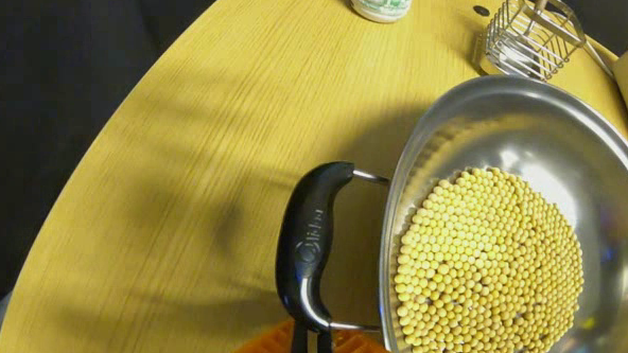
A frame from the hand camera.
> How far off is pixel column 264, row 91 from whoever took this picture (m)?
Around 0.249m.
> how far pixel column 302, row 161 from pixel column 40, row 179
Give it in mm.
They're about 699mm apart.
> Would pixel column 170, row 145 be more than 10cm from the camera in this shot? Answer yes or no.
Yes
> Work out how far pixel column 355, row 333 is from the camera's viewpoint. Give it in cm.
12.3cm or so.
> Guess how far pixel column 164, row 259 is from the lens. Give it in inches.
The camera is 7.1in from pixel column 164, row 259.
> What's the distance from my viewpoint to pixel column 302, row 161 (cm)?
Roughly 22.8cm from the viewpoint.
